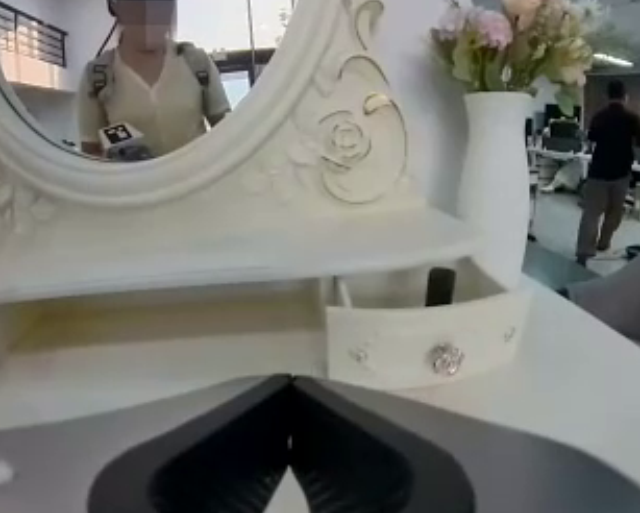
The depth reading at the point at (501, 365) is 26 cm.
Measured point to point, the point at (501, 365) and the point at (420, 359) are 9 cm apart.
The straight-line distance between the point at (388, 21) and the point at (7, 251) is 59 cm.
